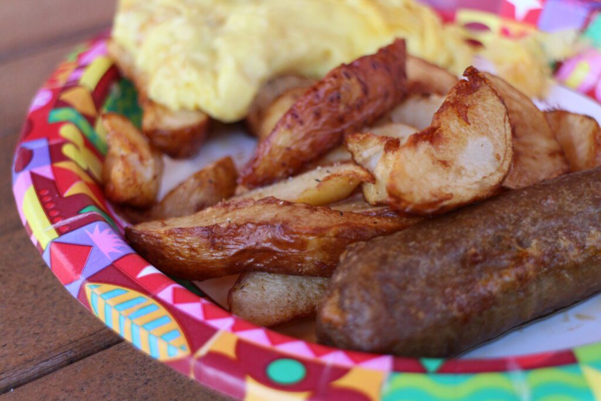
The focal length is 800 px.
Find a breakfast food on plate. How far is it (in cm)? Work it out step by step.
Position in the image: (257, 239)
Endpoints: (132, 246), (418, 219)
Span in pixels = √((418 - 132)² + (246 - 219)²) = 287 px
Physical span ≈ 7.0 cm
Distance from the camera = focal length · physical span / span in pixels = 800 · 7.0 / 287 = 19.5 cm
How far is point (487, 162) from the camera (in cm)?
18.9
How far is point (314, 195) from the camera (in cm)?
20.9
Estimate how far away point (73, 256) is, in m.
0.20
